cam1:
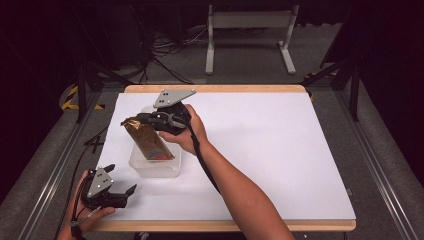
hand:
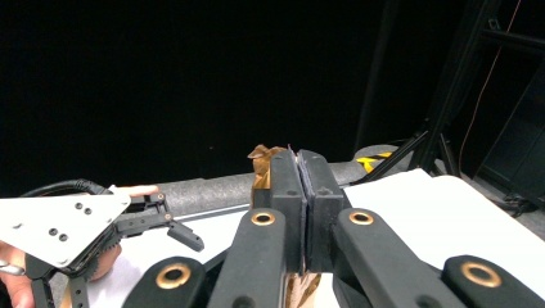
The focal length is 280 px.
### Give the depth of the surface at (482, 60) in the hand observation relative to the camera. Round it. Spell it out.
One hundred six centimetres

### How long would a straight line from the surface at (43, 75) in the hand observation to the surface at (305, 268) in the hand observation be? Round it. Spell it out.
One hundred three centimetres

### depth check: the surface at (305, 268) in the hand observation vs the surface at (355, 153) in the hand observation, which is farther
The surface at (355, 153) in the hand observation

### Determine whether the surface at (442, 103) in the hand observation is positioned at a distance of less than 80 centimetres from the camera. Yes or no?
No

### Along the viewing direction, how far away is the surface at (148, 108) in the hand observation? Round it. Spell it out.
Ninety-five centimetres

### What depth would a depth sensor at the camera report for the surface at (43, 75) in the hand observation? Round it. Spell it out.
Eighty-one centimetres

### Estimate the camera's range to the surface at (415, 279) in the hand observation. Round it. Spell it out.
Five centimetres

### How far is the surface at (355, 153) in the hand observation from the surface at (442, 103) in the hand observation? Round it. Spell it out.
Forty-two centimetres

